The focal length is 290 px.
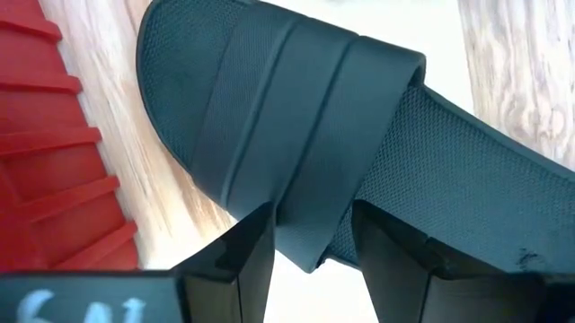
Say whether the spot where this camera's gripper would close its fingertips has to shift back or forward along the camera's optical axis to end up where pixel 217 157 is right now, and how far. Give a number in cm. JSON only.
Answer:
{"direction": "forward", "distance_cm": 2.1}

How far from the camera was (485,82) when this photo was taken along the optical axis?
140mm

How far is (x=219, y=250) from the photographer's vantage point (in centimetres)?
6.7

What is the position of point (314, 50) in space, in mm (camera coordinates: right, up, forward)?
(9, 42, 108)

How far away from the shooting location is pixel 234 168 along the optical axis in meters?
0.126

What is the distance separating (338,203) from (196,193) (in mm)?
103

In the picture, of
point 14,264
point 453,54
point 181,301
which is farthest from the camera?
point 453,54

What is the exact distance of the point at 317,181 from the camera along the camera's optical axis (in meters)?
0.115

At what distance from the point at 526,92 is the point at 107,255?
0.772 ft

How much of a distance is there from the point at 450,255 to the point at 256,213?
0.054 m

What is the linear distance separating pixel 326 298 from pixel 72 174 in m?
0.165

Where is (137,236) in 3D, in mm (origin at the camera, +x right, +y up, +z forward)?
(-102, -48, 193)

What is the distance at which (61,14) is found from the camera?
175 mm

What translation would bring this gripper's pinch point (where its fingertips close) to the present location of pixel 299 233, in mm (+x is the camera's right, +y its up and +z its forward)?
(-6, -10, 12)

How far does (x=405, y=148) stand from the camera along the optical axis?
0.433 ft

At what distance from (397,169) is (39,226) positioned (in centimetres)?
16.6

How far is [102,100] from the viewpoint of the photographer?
181 millimetres

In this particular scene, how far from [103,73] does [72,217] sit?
88 millimetres

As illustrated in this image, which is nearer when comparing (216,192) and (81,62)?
(216,192)

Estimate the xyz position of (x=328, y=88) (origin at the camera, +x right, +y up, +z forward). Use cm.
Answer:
(1.4, 2.8, 10.7)

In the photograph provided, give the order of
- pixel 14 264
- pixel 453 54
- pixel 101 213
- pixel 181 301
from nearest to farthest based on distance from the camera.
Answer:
1. pixel 181 301
2. pixel 14 264
3. pixel 453 54
4. pixel 101 213

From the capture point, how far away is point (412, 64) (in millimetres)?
101

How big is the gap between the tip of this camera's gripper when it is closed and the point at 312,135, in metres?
0.030

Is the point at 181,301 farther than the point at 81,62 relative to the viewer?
No

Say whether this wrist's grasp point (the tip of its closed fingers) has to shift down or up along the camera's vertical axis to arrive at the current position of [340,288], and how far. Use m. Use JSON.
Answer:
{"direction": "down", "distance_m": 0.057}

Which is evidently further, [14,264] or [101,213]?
[101,213]

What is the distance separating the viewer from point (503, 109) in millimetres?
141
